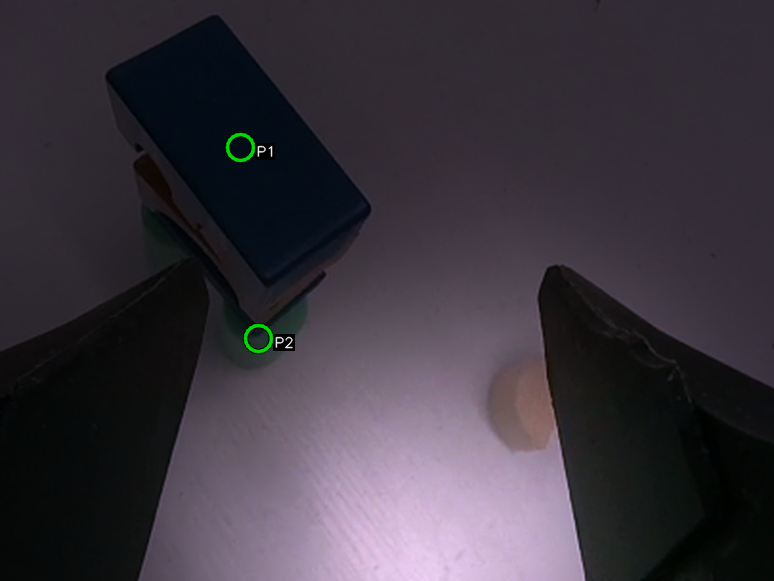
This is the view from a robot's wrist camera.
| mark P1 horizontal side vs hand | left |
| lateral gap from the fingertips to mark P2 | left by 4.3 cm |
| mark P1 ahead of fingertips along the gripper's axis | 3.0 cm |
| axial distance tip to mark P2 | 4.2 cm |
